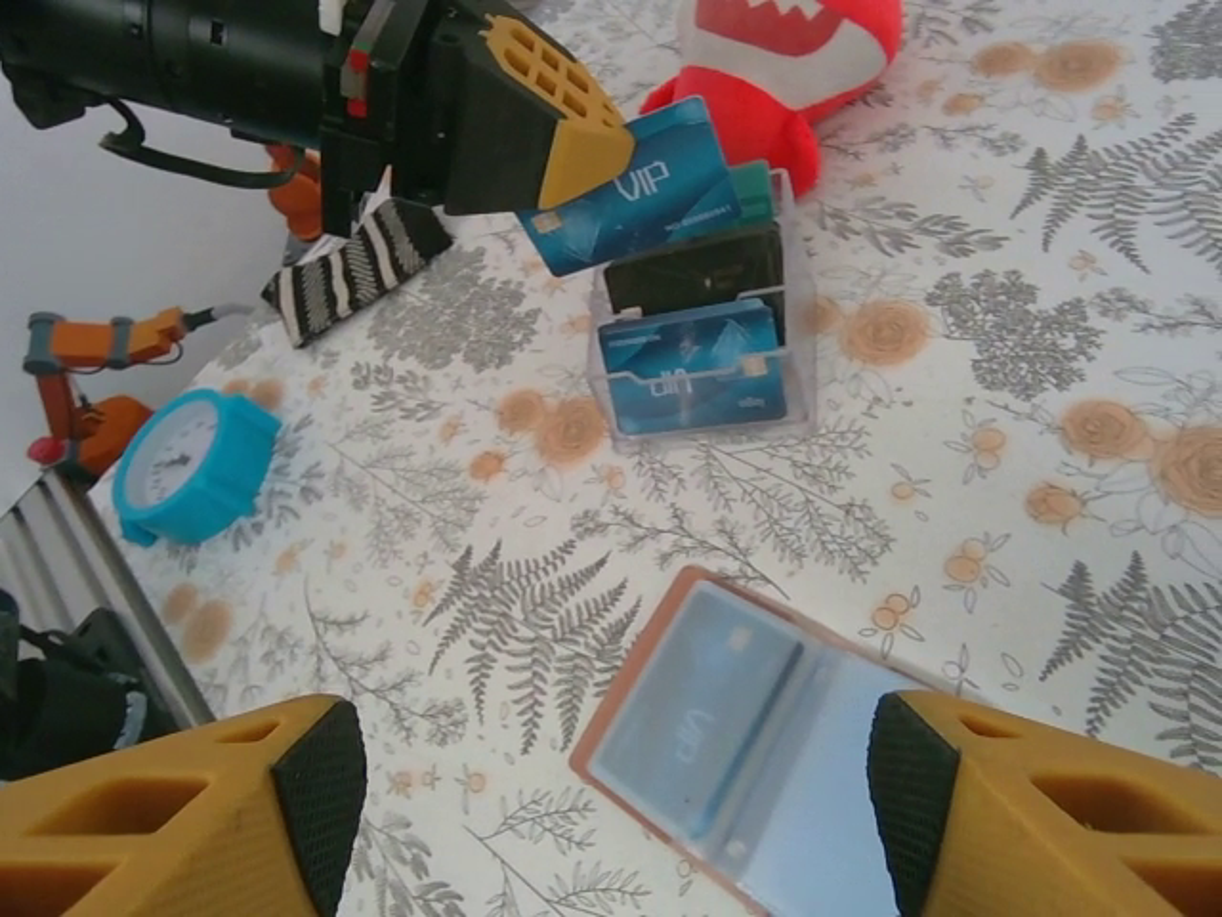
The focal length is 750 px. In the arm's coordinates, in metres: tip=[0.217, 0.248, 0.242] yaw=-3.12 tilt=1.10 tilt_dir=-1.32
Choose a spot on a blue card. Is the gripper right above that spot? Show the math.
Blue card: pixel (659, 182)
Going straight down, the gripper lands at: (873, 873)
Gap right in the image: about -0.018 m
Gap up in the image: about 0.226 m
Image right, in the arm's axes = (cos(yaw), sin(yaw)) = (cos(-3.12), sin(-3.12)) = (-1.000, -0.022)
Image up, in the arm's axes = (-sin(yaw), cos(yaw)) = (0.022, -1.000)
Move = gap right * image right + gap up * image up = -0.018 * (-1.000, -0.022) + 0.226 * (0.022, -1.000) = (0.023, -0.226) m
New position = tip + move = (0.217, 0.248) + (0.023, -0.226) = (0.240, 0.022) m
Distance to move = sqrt(0.023^2 + (-0.226)^2) = 0.227 m
Lined up (within 0.02 m)? 0.227 >= 0.02, so no
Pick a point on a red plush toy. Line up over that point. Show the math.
Red plush toy: pixel (793, 46)
Going straight down, the gripper lands at: (873, 873)
Gap right in the image: about 0.043 m (measured parallel to the ground, though from here the point appears left of the landing spot)
Gap up in the image: about 0.387 m
Image right, in the arm's axes = (cos(yaw), sin(yaw)) = (cos(-3.12), sin(-3.12)) = (-1.000, -0.022)
Image up, in the arm's axes = (-sin(yaw), cos(yaw)) = (0.022, -1.000)
Move = gap right * image right + gap up * image up = 0.043 * (-1.000, -0.022) + 0.387 * (0.022, -1.000) = (-0.034, -0.388) m
New position = tip + move = (0.217, 0.248) + (-0.034, -0.388) = (0.183, -0.140) m
Distance to move = sqrt((-0.034)^2 + (-0.388)^2) = 0.389 m
Already lined up (within 0.02 m)? 0.389 >= 0.02, so no
